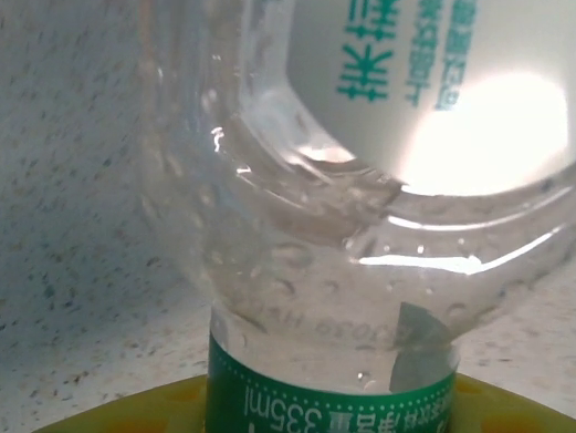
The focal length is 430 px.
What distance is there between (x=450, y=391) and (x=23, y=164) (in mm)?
203

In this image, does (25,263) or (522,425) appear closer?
(522,425)

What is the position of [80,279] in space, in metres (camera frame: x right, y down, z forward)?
(-0.090, 0.028, 0.191)

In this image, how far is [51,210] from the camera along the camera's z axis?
0.645 feet

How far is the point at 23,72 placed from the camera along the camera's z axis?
8.30 inches

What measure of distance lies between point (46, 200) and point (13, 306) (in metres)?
0.047

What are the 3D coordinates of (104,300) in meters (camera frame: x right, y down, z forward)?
(-0.080, 0.037, 0.189)

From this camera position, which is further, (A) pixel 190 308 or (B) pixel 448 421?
(A) pixel 190 308

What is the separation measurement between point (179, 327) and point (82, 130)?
0.103 metres

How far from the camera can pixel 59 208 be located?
197 mm

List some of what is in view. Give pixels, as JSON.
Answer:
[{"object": "white-and-green label", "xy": [400, 169]}]

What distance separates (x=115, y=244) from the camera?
19.6 cm

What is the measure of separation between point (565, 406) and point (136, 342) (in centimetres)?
20.6

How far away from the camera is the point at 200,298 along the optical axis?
19.4 centimetres

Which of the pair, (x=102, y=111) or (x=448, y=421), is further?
(x=102, y=111)

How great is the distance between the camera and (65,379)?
0.180 metres

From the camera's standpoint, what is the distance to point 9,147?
201 mm

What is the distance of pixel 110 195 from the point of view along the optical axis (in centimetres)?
20.1
